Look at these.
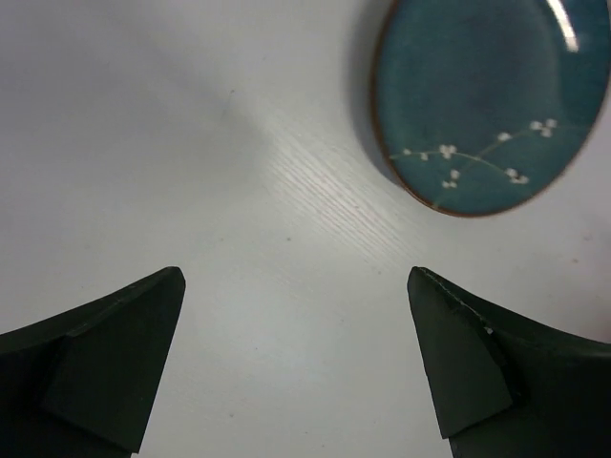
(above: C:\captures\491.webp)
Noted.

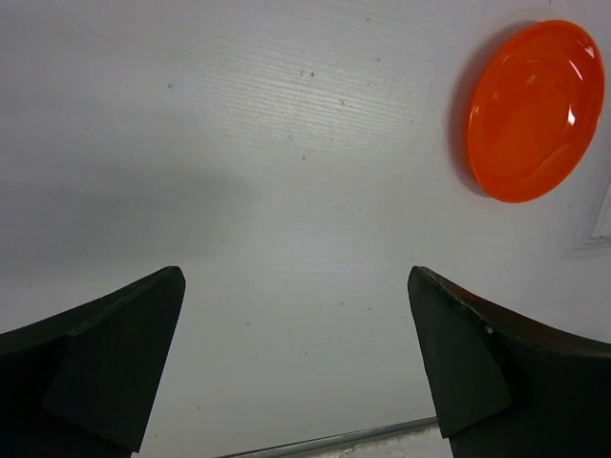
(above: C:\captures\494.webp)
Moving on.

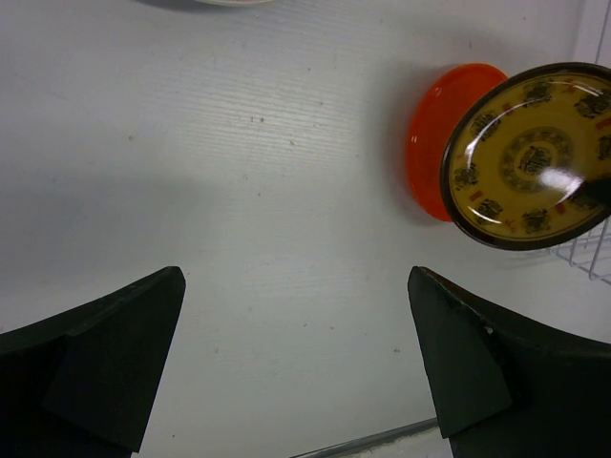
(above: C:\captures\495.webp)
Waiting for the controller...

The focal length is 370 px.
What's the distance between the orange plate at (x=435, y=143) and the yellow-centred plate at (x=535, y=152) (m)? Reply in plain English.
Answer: Roughly 0.086 m in a straight line.
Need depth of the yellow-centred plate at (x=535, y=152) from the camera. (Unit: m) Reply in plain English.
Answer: Somewhere near 0.295 m.
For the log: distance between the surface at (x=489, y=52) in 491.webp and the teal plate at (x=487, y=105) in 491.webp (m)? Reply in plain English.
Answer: Estimated: 0.040 m.
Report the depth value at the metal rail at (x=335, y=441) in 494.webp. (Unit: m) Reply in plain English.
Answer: Its depth is about 0.397 m.
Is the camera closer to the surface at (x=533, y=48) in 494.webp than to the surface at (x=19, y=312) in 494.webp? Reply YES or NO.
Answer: NO
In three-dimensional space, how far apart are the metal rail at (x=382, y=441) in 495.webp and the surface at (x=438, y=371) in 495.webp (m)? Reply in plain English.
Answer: ~0.404 m
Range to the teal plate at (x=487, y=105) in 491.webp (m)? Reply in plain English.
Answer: It's roughly 0.309 m from the lens.
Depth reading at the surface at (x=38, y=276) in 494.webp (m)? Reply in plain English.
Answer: Estimated at 0.241 m.
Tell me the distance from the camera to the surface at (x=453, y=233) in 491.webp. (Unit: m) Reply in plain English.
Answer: About 0.354 m from the camera.
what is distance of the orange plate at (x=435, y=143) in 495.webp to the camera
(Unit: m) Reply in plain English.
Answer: That's 0.351 m.
